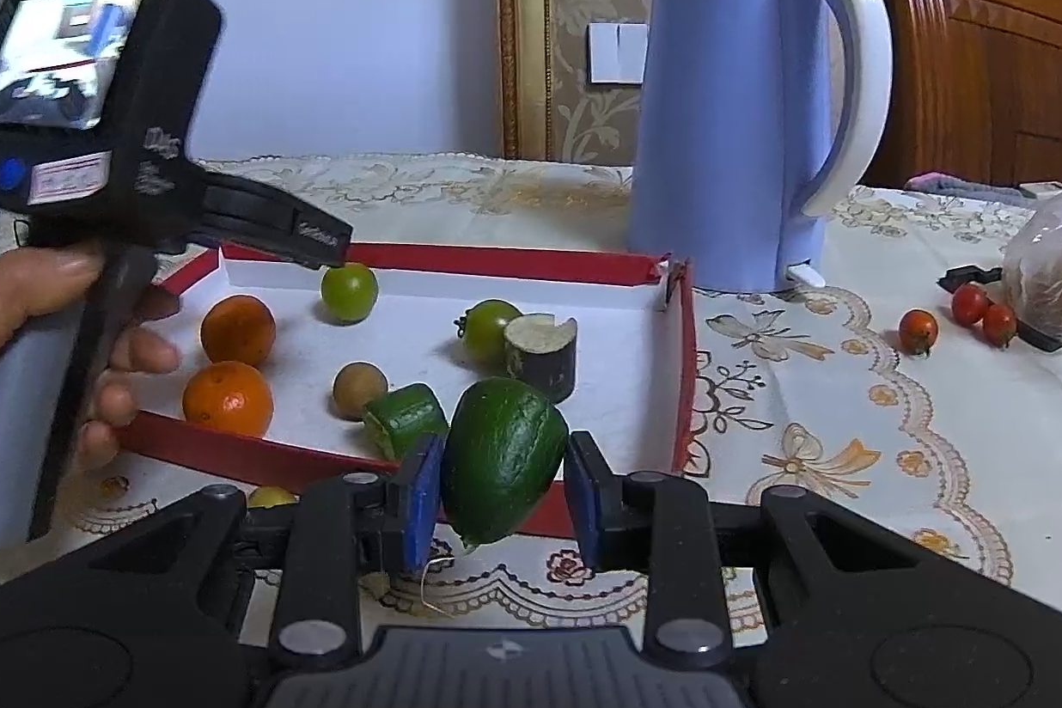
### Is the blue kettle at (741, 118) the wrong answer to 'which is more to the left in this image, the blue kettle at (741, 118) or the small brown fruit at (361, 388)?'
yes

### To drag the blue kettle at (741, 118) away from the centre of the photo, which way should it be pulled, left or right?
right

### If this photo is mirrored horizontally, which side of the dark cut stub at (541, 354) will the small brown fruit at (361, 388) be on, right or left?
right

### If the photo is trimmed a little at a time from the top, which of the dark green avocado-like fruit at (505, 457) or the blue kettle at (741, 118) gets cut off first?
the blue kettle

